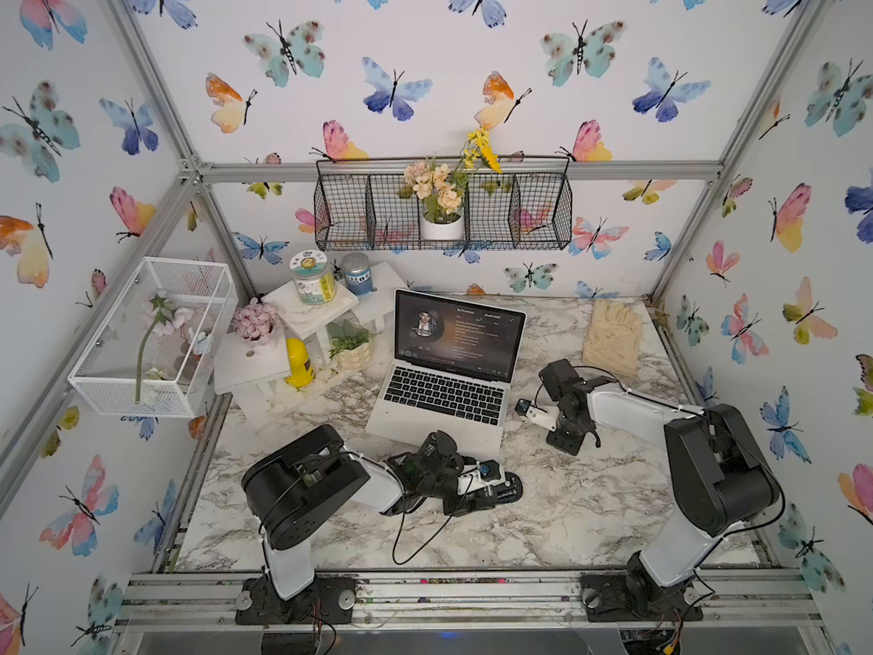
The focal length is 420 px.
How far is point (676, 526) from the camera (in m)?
0.567
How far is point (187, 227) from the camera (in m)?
0.975
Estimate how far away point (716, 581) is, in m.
0.789
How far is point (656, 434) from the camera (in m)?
0.553
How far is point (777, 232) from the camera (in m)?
0.828
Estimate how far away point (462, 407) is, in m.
0.996
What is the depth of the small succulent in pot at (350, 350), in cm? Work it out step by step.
Real size ~ 10.5 cm
Edges: (328, 350), (372, 350)
Size in pixels = 372 - 328 = 44 px
Distance = focal length * real size / size in pixels = 420 * 10.5 / 44 = 100.2 cm
